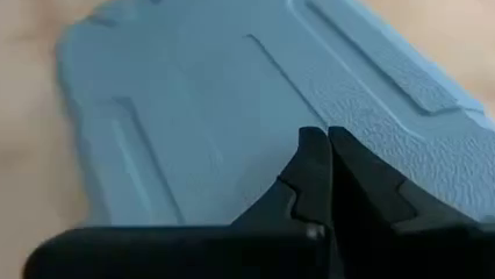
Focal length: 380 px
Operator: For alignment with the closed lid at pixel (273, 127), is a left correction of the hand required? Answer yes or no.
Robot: Yes
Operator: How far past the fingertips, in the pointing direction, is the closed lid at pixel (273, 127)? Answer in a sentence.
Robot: The along-axis distance from the fingertips to the closed lid at pixel (273, 127) works out to 0.012 m.
